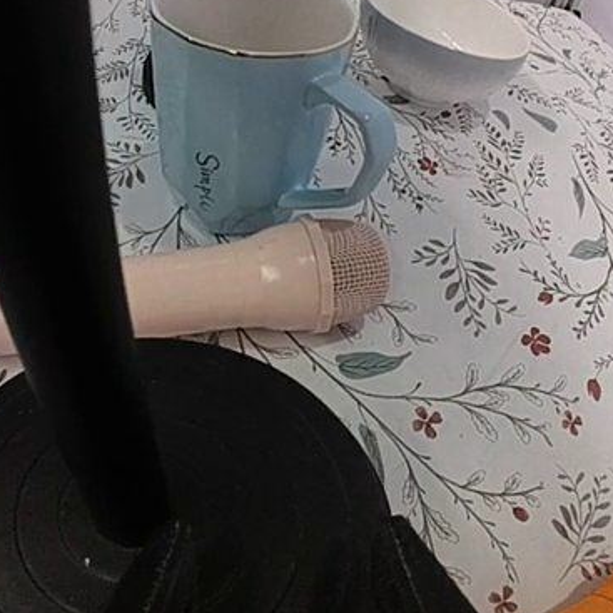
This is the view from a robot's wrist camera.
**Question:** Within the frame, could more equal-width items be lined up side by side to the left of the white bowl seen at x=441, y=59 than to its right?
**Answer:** yes

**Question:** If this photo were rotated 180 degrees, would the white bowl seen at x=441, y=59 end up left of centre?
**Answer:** yes

